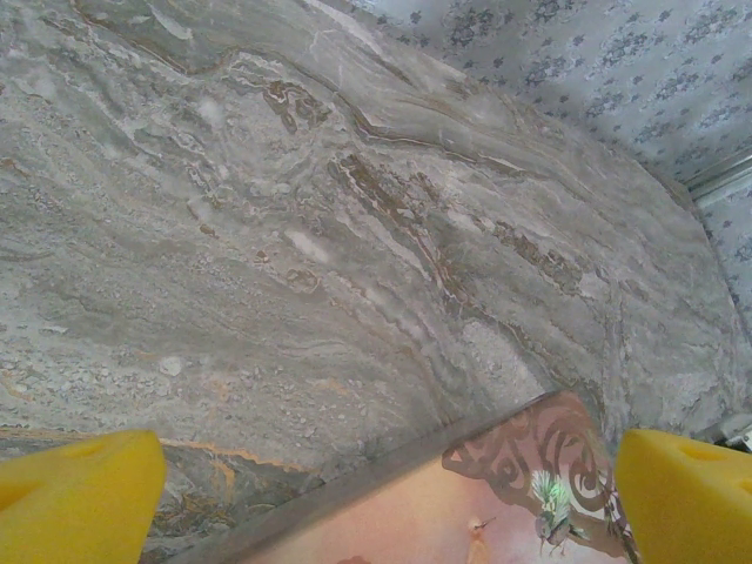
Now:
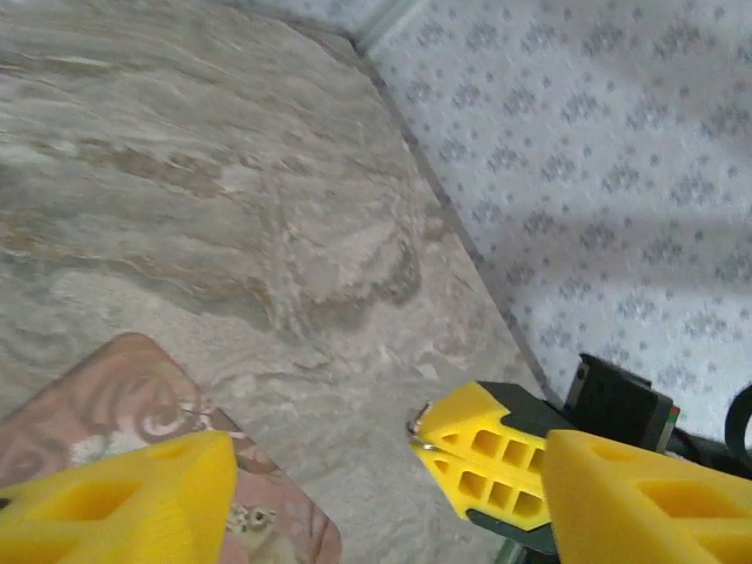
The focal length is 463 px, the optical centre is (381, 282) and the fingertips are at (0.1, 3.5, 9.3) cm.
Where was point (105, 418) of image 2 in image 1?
[552, 459]
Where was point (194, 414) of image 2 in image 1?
[606, 490]
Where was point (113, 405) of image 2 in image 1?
[558, 450]
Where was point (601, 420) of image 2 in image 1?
out of view
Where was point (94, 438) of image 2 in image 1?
[545, 473]
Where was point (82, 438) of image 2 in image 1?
[538, 468]
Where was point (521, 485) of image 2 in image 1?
out of view
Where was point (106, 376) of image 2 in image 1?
[555, 422]
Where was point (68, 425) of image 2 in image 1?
[532, 452]
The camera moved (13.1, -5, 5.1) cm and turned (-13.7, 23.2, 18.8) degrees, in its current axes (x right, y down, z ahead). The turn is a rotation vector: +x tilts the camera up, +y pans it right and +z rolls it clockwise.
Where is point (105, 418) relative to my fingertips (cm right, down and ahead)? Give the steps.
Same point in image 1: (552, 459)
Lens distortion: small
Corrected for the turn = (552, 459) rotated by (13.7, -23.2, -18.8) degrees = (381, 306)
Disparity in x = 381 − 105 = 276 px
Pixels from centre = 381 − 381 = 0 px
Depth = (focal length × move right − pixels from centre × move ahead) ÷ disparity = (463 × 13.1 − 0 × 5.1) ÷ 276 = (6065.3 − 0) ÷ 276 = 6065.3 ÷ 276 = 22.0 cm
Right of the camera ≈ -13.3 cm
Down from the camera ≈ 6.6 cm
Offset = (right, down, depth) − fingertips = (-13.3, 6.6, 22.0) − (0.1, 3.5, 9.3) = (-13.4, 3.1, 12.7) cm
Between the fingers? no
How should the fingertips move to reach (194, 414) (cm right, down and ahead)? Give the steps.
Same point in image 1: (606, 490)
Lens distortion: small
Corrected for the turn = (606, 490) rotated by (13.7, -23.2, -18.8) degrees = (427, 312)
Disparity in x = 427 − 194 = 233 px
Pixels from centre = 427 − 381 = 46 px
Depth = (focal length × move right − pixels from centre × move ahead) ÷ disparity = (463 × 13.1 − 46 × 5.1) ÷ 233 = (6065.3 − 234.6) ÷ 233 = 5830.7 ÷ 233 = 25.0 cm
Right of the camera = (x − centre x) × depth ÷ focal length = (194 − 381) × 25.0 ÷ 463 = -10.1 cm
Down from the camera = (y − centre y) × depth ÷ focal length = (414 − 282) × 25.0 ÷ 463 = 7.1 cm
Offset = (right, down, depth) − fingertips = (-10.1, 7.1, 25.0) − (0.1, 3.5, 9.3) = (-10.2, 3.6, 15.7) cm
Between the fingers? no
